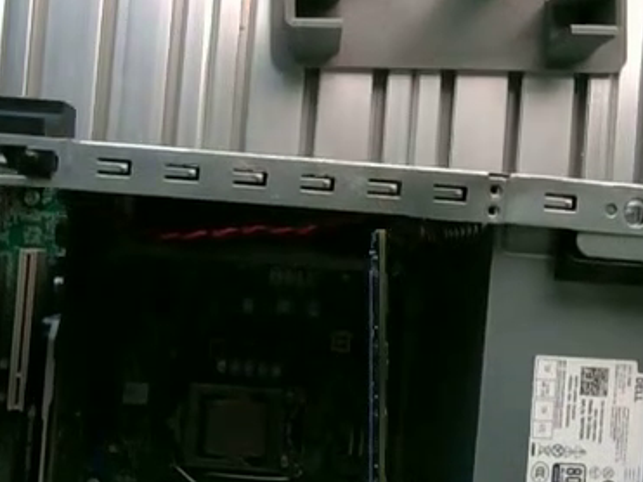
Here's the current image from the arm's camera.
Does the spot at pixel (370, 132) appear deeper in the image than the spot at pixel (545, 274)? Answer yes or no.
Yes.

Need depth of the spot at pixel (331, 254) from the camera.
Estimated at 14.7 inches.

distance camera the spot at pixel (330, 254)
Maybe 14.7 inches.

